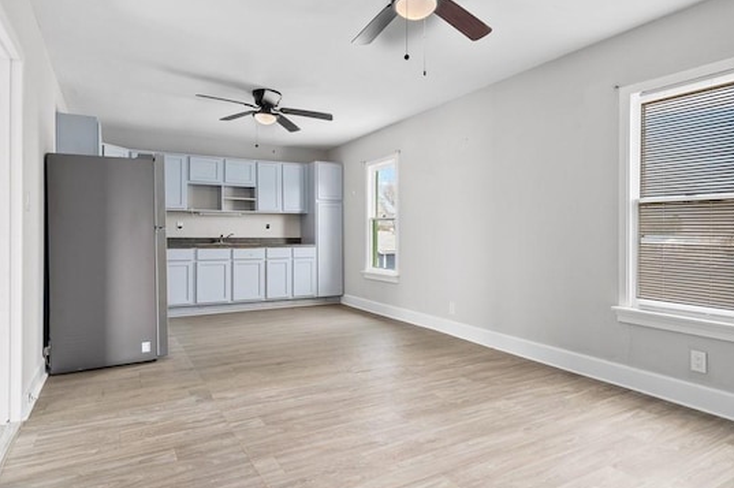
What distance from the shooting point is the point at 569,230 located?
12.8 feet

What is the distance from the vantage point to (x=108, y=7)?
10.5 ft

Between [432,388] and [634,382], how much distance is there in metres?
1.49

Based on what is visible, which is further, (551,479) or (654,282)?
(654,282)

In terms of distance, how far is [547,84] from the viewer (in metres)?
4.10

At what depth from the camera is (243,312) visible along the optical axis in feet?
23.6

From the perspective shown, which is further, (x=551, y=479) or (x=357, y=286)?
(x=357, y=286)

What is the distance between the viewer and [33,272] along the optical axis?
3414 mm

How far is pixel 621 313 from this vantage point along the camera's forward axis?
3.43m

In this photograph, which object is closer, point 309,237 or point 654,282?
point 654,282

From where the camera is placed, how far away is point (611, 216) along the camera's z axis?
3.55m

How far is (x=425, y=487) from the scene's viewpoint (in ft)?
6.98

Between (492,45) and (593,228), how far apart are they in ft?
5.58

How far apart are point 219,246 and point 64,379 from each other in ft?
12.2

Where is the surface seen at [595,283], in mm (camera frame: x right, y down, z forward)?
(1844, 319, 3675)

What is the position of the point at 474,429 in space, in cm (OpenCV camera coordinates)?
(64, 110, 273)

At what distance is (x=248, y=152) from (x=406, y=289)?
375 centimetres

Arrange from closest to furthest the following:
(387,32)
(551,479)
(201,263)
(551,479) < (387,32) < (201,263)

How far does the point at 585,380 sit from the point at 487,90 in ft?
9.69

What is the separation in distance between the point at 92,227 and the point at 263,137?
3.76m

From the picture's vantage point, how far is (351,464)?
2.37m

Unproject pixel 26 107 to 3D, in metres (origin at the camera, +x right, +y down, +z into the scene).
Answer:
(-2.20, -0.89, 3.14)

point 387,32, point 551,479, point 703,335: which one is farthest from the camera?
point 387,32
